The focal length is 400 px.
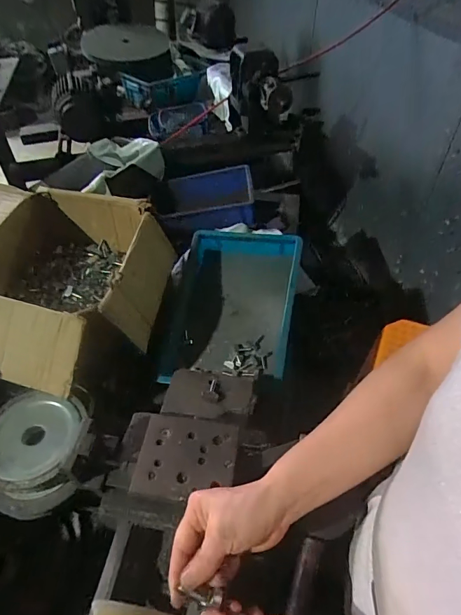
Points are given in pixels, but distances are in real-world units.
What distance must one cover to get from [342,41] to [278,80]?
357 millimetres

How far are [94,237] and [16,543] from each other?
2.038 ft

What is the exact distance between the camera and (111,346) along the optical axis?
0.720 meters

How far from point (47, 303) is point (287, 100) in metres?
0.973

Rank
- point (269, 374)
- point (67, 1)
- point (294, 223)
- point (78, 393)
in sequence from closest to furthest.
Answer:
point (78, 393) → point (269, 374) → point (294, 223) → point (67, 1)

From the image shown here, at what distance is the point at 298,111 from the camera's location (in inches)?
55.19

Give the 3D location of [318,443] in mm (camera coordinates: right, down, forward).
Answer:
(80, 123, 364)

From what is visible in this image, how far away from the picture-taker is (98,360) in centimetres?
72.0

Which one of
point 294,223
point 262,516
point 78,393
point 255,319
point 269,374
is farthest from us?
point 294,223

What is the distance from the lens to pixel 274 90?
118.4 cm

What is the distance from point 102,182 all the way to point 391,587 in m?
0.998

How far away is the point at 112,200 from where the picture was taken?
0.857m

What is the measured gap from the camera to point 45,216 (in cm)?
92.1

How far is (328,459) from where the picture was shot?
0.361 m

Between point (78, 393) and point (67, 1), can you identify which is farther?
point (67, 1)

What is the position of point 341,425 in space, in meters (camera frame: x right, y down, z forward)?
(0.102, 0.109, 0.369)

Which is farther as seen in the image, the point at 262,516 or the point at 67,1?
the point at 67,1

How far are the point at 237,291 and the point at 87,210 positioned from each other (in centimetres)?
38.1

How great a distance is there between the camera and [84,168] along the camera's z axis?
1.459 m

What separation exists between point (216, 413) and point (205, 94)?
4.444 ft

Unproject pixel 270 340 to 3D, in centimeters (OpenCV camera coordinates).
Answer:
(8.4, 6.9, 84.7)

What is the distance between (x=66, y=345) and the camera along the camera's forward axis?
0.652m
